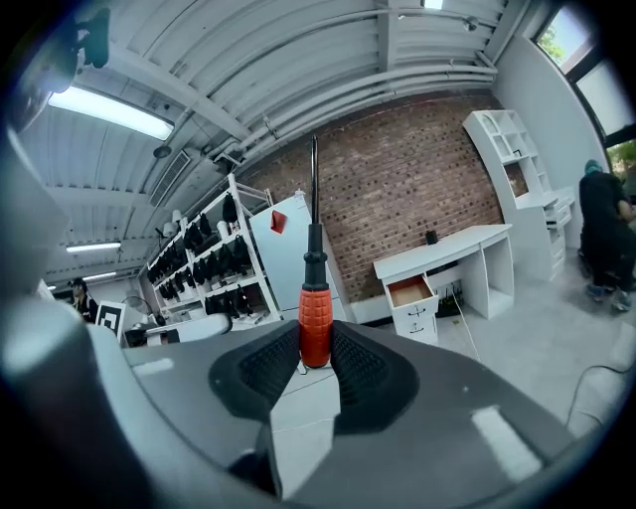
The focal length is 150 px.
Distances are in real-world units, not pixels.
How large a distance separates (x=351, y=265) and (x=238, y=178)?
2.06 m

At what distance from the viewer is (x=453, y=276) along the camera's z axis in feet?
4.03

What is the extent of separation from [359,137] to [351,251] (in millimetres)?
1351

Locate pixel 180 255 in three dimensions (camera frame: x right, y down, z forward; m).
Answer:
(-1.945, 0.096, 1.696)

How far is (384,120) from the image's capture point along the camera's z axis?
4.566 feet

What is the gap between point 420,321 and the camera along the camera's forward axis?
99.8 cm

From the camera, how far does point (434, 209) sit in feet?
4.44

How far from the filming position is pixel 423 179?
1.35m

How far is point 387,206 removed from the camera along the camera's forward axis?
1.50 metres

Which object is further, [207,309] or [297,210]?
[207,309]

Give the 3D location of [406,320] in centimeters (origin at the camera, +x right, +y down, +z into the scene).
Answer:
(61.2, 48.9, 88.2)

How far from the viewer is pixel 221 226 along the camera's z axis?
1.35m

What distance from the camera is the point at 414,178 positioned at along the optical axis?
4.538 ft

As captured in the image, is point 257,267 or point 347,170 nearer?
point 257,267

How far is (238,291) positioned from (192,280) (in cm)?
83.8

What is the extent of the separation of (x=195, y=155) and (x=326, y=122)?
5.720ft

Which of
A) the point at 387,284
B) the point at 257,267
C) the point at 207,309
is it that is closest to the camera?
the point at 387,284
